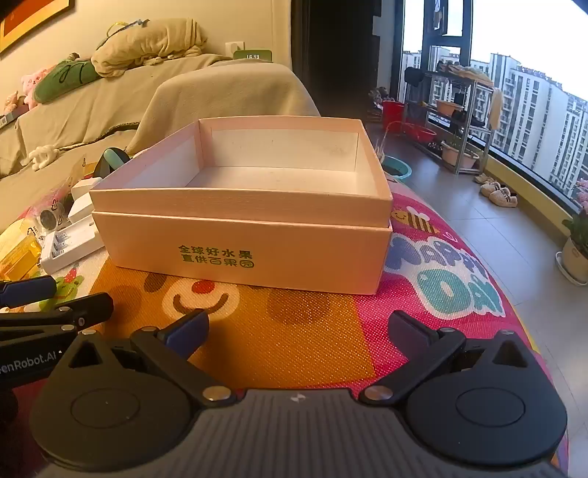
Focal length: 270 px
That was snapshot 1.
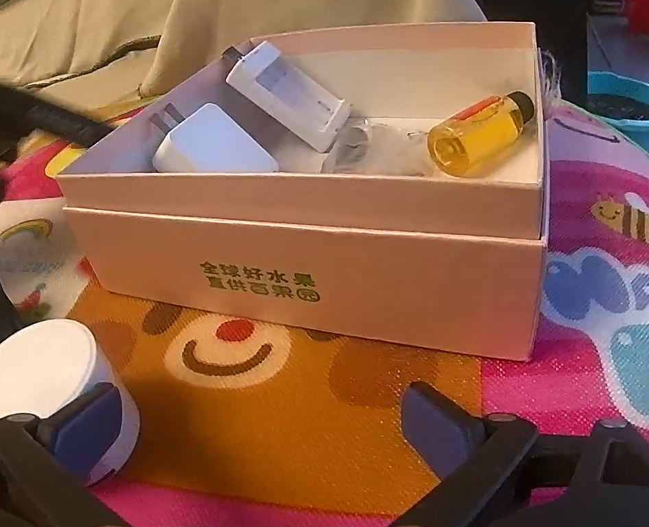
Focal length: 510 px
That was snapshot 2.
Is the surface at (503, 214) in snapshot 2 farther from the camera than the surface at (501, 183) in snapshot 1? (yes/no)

No.

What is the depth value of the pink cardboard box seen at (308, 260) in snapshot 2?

Approx. 17.3cm.

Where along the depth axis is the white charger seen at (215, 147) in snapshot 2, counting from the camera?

Approx. 25.4cm.

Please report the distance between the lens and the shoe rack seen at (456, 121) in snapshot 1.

Approx. 167.2cm.

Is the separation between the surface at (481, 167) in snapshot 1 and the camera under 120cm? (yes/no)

No.

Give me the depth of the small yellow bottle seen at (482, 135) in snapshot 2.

Approx. 25.8cm.

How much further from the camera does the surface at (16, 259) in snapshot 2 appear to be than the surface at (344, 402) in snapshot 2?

Approx. 11.7cm.

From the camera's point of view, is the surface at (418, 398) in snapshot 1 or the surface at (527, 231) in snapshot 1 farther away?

The surface at (527, 231) in snapshot 1.

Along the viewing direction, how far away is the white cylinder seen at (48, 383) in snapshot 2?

Approx. 12.9cm.

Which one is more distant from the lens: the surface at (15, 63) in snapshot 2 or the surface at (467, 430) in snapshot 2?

The surface at (15, 63) in snapshot 2.

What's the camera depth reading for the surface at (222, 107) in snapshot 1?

Approx. 41.9cm.

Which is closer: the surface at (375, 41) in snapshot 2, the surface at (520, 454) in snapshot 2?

The surface at (520, 454) in snapshot 2.

